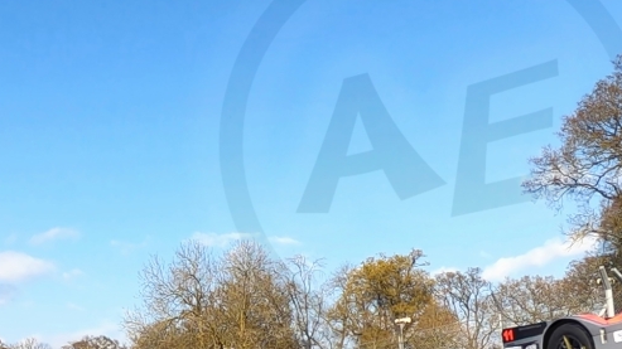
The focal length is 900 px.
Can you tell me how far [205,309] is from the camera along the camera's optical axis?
35192 mm

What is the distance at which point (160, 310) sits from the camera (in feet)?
118

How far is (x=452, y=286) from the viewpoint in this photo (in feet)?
120

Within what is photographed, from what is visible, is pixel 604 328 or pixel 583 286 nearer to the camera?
pixel 604 328

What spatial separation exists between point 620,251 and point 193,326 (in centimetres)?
1678

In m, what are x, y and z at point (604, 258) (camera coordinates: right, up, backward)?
(8.86, -2.58, -26.36)

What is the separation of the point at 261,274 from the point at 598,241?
532 inches

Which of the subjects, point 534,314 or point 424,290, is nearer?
point 534,314

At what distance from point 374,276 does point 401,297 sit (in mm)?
1532

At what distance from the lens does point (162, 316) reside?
1414 inches

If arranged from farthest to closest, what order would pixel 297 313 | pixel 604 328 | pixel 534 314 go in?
pixel 297 313, pixel 534 314, pixel 604 328

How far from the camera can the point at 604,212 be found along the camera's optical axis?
1030 inches

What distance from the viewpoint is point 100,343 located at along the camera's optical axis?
44335 mm

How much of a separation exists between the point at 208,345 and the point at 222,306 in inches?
59.6

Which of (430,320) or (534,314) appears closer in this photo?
(534,314)

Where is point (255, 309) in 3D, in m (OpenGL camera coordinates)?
(-2.04, -5.11, -34.90)

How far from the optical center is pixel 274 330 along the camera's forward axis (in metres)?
34.8

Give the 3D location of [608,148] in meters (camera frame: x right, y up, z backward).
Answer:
(8.99, 0.79, -26.31)

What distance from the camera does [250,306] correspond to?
34790 mm

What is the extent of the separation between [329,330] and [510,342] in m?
24.8

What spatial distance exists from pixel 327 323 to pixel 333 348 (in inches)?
51.4

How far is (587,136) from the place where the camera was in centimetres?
2659

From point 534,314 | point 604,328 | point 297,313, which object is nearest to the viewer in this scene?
point 604,328
